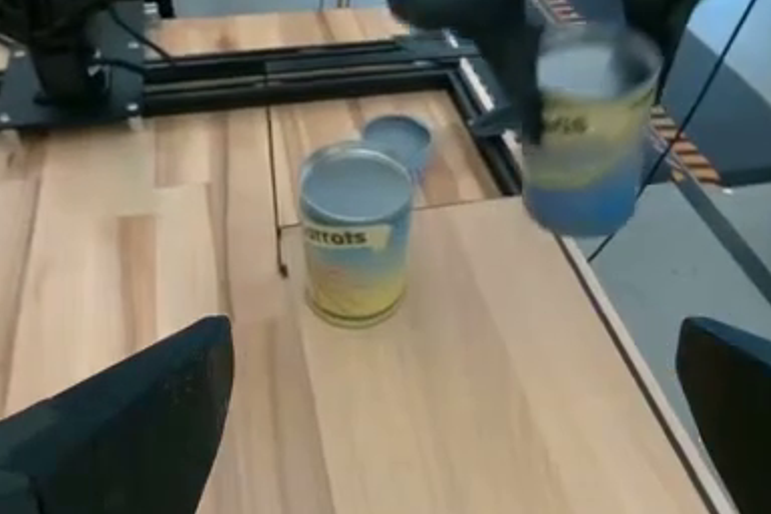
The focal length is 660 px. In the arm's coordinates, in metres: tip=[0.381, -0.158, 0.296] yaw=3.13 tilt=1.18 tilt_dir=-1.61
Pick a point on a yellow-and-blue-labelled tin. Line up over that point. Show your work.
Yellow-and-blue-labelled tin: pixel (591, 129)
Going straight down, the gripper lands: below the picture
Error right in the picture ≈ 0.091 m
Error up in the picture ≈ 0.210 m
Picture right, in the arm's axes = (cos(yaw), sin(yaw)) = (cos(3.13), sin(3.13)) = (-1.000, 0.012)
Picture up, in the arm's axes = (-sin(yaw), cos(yaw)) = (-0.012, -1.000)
Move = error right * picture right + error up * picture up = 0.091 * (-1.000, 0.012) + 0.210 * (-0.012, -1.000) = (-0.094, -0.209) m
New position = tip + move = (0.381, -0.158) + (-0.094, -0.209) = (0.287, -0.367) m
Length of the move = sqrt((-0.094)^2 + (-0.209)^2) = 0.229 m
Lined up before the move (within 0.02 m)? 0.229 >= 0.02, so no
